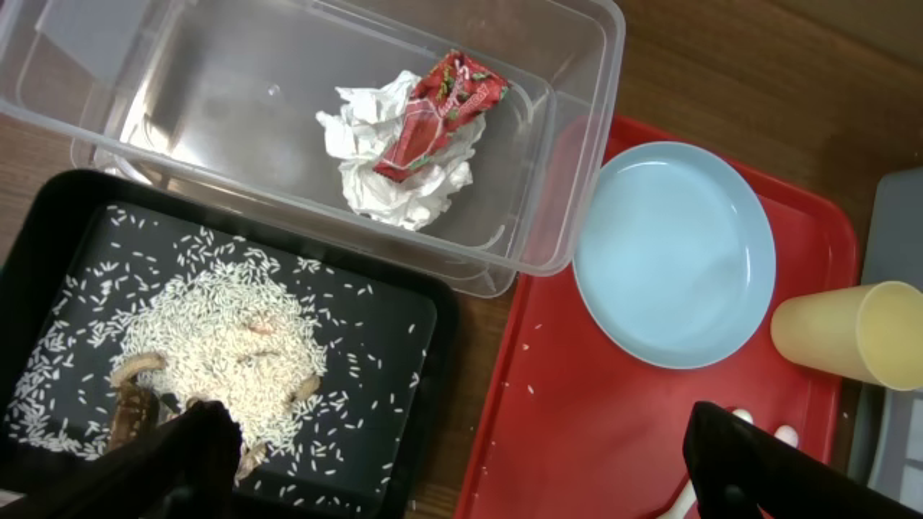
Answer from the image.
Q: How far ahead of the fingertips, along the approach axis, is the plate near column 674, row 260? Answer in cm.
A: 28
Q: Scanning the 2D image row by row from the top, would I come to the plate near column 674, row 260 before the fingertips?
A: Yes
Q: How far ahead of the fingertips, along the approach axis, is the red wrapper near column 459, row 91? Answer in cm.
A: 30
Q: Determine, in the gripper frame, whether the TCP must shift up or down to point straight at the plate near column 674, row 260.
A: down
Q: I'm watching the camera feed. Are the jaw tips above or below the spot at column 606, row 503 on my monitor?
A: Above
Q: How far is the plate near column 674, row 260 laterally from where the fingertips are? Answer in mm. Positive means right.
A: 180
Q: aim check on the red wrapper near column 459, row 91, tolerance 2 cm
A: No
